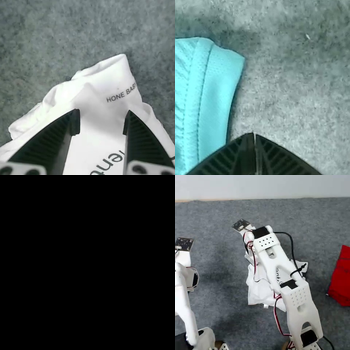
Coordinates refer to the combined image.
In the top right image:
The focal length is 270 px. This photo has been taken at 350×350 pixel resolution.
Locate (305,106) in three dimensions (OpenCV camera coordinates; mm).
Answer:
(27, 12, 170)

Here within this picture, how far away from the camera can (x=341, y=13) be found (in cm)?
15.8

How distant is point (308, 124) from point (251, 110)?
3.7 cm

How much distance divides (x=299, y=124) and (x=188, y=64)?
0.078 m

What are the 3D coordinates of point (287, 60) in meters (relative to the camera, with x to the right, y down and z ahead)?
(0.015, -0.016, 0.166)

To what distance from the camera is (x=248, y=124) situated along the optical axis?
0.176 m

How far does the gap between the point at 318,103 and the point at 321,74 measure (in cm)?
1.8

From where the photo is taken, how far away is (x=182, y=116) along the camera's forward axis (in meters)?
0.143

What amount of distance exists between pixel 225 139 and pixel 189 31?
0.224 feet

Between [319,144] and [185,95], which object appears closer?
[185,95]

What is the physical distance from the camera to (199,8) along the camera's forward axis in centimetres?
16.5

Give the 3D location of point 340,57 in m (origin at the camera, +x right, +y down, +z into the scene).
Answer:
(0.046, -0.018, 0.162)

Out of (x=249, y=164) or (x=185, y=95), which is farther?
(x=185, y=95)

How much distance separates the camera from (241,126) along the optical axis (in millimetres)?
177

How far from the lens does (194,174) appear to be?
3.86 inches

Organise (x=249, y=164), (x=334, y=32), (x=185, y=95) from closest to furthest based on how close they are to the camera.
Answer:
(x=249, y=164) < (x=185, y=95) < (x=334, y=32)

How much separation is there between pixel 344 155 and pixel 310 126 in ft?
0.095

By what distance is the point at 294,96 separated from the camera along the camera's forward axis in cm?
17.0

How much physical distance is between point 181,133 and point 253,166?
0.160ft

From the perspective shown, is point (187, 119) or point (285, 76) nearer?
point (187, 119)

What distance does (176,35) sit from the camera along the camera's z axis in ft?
0.557

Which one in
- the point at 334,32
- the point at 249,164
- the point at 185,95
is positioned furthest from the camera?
the point at 334,32

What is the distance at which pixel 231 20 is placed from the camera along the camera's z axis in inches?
6.48
